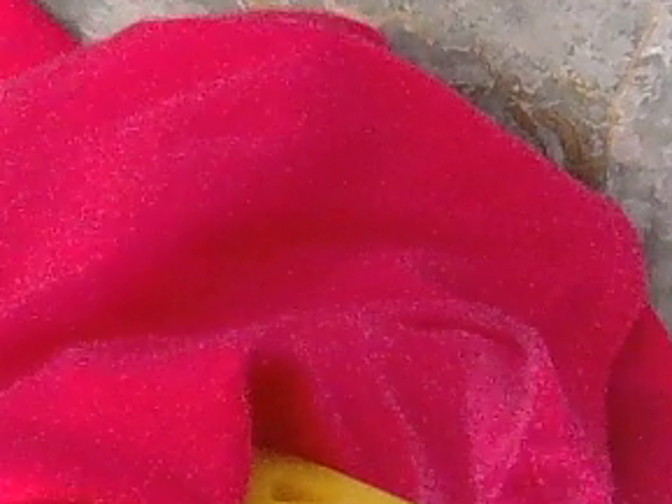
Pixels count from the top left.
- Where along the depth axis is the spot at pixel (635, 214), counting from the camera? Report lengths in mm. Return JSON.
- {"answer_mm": 233}
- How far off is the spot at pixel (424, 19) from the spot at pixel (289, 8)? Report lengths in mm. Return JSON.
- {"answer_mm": 40}
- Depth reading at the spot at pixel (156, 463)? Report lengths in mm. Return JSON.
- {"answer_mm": 80}
